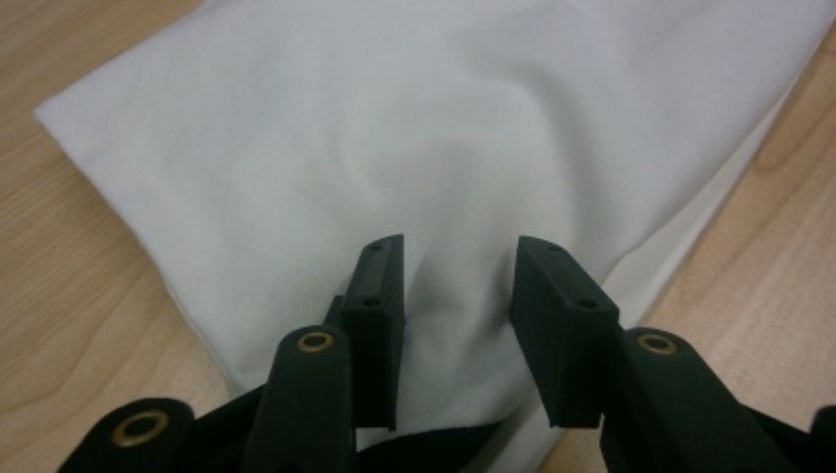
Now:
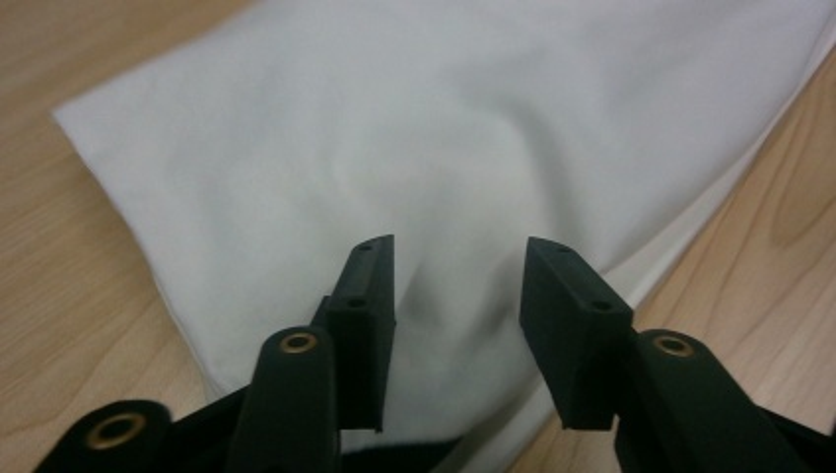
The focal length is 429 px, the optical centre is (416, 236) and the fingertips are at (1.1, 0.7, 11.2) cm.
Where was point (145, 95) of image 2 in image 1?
[131, 86]
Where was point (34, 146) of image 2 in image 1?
[6, 130]
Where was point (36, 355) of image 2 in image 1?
[31, 335]
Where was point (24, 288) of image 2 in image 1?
[12, 271]
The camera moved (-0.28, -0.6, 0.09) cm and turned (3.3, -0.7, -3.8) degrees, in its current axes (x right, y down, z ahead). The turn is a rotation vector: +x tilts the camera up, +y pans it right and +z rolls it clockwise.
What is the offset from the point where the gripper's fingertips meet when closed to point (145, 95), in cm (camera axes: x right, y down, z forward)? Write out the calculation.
In image 1: (131, 86)
Lens distortion: small
Corrected for the turn = (131, 86) rotated by (-3.3, 0.7, 3.8) degrees = (153, 97)
Shift in x = 153 − 145 = 8 px, too small to triangulate
Estimated depth ≈ 15.8 cm
Right of the camera ≈ -10.1 cm
Down from the camera ≈ -5.3 cm
Offset = (right, down, depth) − fingertips = (-10.1, -5.3, 15.8) − (1.1, 0.7, 11.2) = (-11.2, -6.0, 4.6) cm
Would closing now pinch that exact spot? no
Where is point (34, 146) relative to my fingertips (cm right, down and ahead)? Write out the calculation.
In image 1: (6, 130)
Lens distortion: small
Corrected for the turn = (6, 130) rotated by (-3.3, 0.7, 3.8) degrees = (28, 131)
Shift in y = 131 − 146 = -15 px
Pixels from centre = 131 − 236 = -105 px
Depth = (focal length × move down − pixels from centre × move ahead) ÷ shift = (429 × (-0.6) − (-105) × 0.09) ÷ (-15) = (-257.4 − (-9.45)) ÷ (-15) = -247.95 ÷ (-15) = 16.5 cm
Right of the camera ≈ -14.9 cm
Down from the camera ≈ -3.5 cm
Offset = (right, down, depth) − fingertips = (-14.9, -3.5, 16.5) − (1.1, 0.7, 11.2) = (-16.0, -4.2, 5.3) cm
Would closing now pinch that exact spot? no
